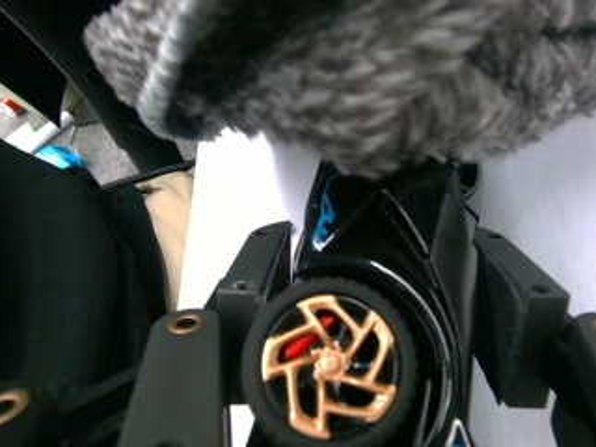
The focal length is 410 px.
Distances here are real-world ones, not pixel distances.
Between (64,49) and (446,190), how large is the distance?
377 millimetres

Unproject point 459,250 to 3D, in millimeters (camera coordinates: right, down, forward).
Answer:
(31, 5, 76)

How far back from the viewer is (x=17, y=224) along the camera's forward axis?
0.22 metres

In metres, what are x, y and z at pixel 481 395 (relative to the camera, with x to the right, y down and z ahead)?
(0.046, 0.043, 0.098)

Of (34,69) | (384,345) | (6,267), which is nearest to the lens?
(384,345)

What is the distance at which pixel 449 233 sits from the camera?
0.07 m

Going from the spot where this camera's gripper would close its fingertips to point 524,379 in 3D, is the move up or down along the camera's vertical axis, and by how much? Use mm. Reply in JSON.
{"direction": "down", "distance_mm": 20}

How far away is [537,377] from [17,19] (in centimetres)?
40.9

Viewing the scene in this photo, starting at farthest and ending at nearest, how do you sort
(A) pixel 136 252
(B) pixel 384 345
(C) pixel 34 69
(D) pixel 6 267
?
1. (C) pixel 34 69
2. (A) pixel 136 252
3. (D) pixel 6 267
4. (B) pixel 384 345

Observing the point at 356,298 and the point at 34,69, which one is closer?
the point at 356,298

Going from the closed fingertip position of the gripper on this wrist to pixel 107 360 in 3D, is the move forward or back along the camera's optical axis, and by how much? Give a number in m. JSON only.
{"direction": "forward", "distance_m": 0.089}

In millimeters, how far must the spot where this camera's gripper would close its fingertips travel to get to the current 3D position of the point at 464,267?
37

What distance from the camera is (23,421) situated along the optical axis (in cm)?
5.2

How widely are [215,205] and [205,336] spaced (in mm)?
94

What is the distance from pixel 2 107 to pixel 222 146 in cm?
155.1

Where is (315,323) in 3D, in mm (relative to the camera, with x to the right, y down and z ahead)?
(3, 16, 63)

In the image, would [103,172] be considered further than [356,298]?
Yes

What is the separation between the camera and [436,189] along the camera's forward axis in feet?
0.25

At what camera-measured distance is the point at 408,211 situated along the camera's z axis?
74 millimetres

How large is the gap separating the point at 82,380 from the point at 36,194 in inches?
4.24

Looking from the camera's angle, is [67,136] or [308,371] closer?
[308,371]

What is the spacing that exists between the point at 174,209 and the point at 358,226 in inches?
9.04

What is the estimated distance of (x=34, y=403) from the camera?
0.181ft

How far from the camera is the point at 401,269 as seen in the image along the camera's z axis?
7.1cm

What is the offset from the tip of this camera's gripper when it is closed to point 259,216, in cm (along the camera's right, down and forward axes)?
(-3.2, -0.9, 3.5)

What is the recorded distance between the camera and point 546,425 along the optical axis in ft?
0.31

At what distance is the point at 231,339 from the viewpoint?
72 millimetres
